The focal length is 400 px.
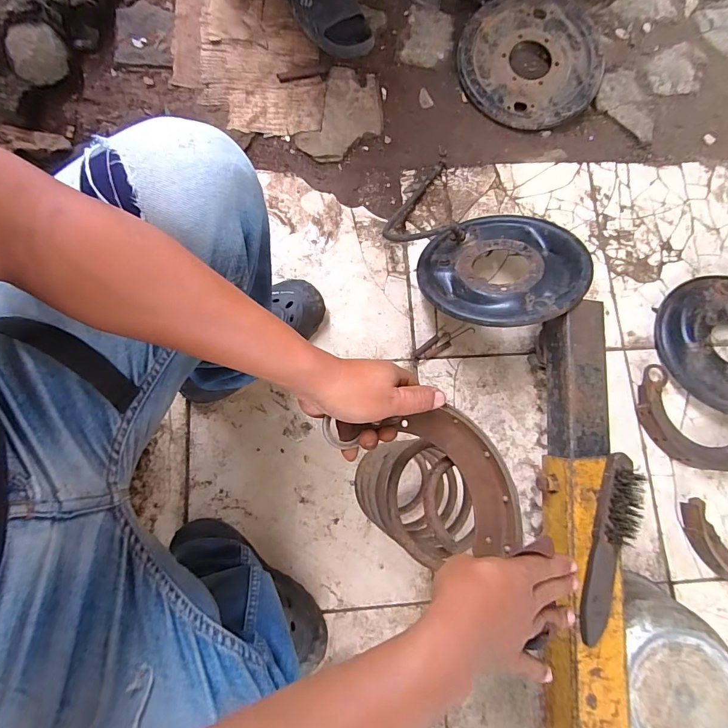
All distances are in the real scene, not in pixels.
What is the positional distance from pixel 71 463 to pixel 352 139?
733 mm

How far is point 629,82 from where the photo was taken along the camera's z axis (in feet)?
2.667

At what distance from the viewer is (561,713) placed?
1.764 ft

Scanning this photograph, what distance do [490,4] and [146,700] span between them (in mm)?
1201

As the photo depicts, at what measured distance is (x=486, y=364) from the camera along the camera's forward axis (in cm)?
74.1

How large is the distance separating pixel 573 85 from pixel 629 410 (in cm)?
67.1

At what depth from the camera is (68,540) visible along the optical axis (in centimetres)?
31.5

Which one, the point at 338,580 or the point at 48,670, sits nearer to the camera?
the point at 48,670

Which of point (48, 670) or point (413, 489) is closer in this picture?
point (48, 670)

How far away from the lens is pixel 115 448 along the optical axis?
1.168 ft

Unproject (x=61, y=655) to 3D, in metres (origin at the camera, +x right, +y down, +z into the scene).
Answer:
(-0.213, 0.204, 0.289)

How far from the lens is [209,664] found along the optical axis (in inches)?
12.31

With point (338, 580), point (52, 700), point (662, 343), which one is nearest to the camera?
point (52, 700)

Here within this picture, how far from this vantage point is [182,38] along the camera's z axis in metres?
0.762

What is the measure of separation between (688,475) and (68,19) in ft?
4.509

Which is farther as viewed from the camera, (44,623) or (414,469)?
(414,469)

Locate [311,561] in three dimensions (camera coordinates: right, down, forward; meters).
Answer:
(-0.087, 0.321, 0.675)

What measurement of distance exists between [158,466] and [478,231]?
70.2 centimetres

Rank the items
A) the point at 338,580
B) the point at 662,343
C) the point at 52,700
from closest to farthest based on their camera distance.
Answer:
1. the point at 52,700
2. the point at 338,580
3. the point at 662,343

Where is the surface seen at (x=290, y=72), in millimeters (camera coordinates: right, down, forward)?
(-153, -605, 781)

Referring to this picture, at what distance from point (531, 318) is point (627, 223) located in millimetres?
427

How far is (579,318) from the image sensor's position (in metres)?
0.593

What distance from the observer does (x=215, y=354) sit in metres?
0.296
